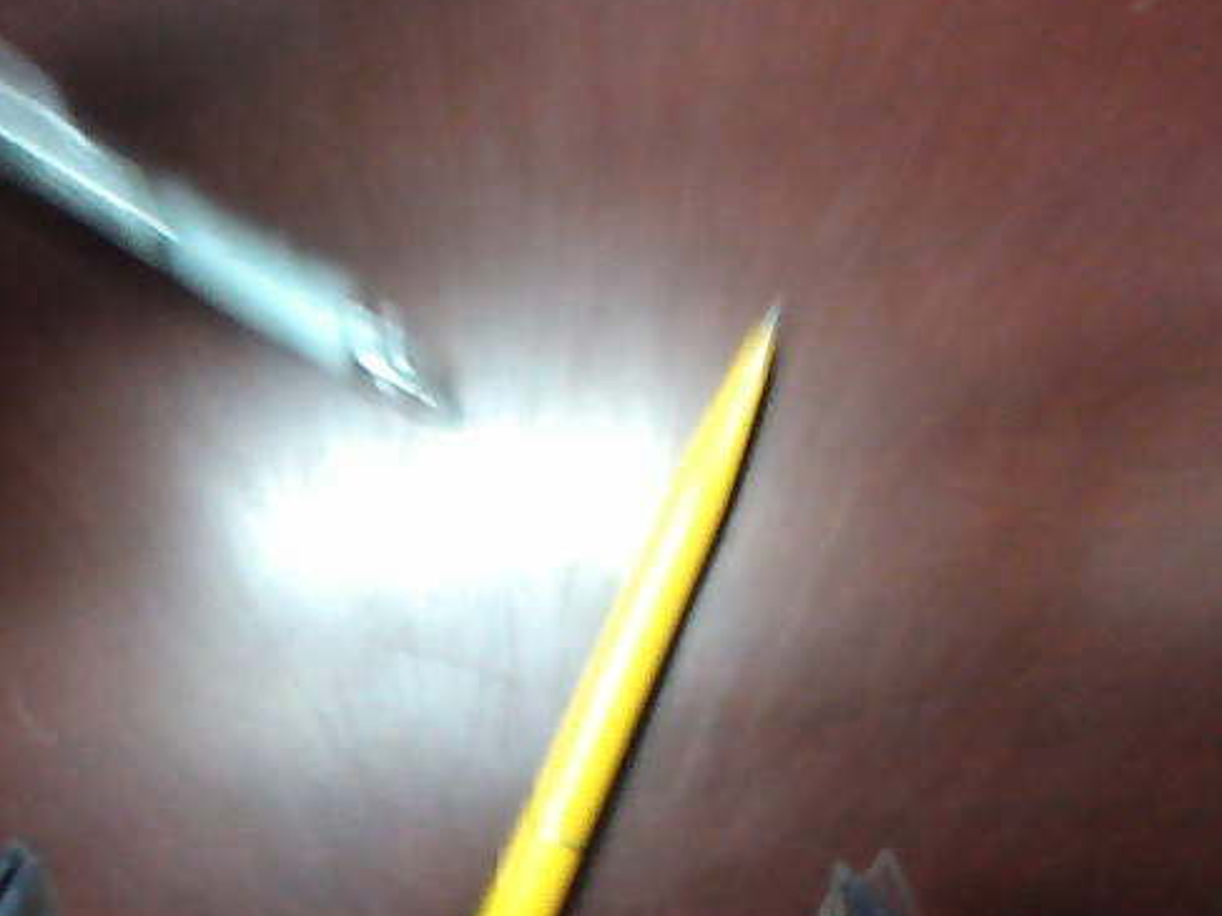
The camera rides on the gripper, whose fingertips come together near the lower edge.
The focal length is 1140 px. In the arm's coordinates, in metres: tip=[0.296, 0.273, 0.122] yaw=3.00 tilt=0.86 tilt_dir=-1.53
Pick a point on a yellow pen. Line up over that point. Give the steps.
Yellow pen: at (621, 673)
Going straight down, the gripper lands at: (569, 847)
Error right in the image ≈ 0.007 m
Error up in the image ≈ 0.024 m
Image right, in the arm's axes = (cos(yaw), sin(yaw)) = (cos(3.00), sin(3.00)) = (-0.990, 0.141)
Image up, in the arm's axes = (-sin(yaw), cos(yaw)) = (-0.141, -0.990)
Move = error right × image right + error up × image up = 0.007 × (-0.990, 0.141) + 0.024 × (-0.141, -0.990) = (-0.010, -0.023) m
Goal = tip + move = (0.296, 0.273) + (-0.010, -0.023) = (0.286, 0.250) m
Length of the move = √((-0.010)² + (-0.023)²) = 0.025 m
Lined up to begin with (within 0.02 m)? 0.025 ≥ 0.02, so no
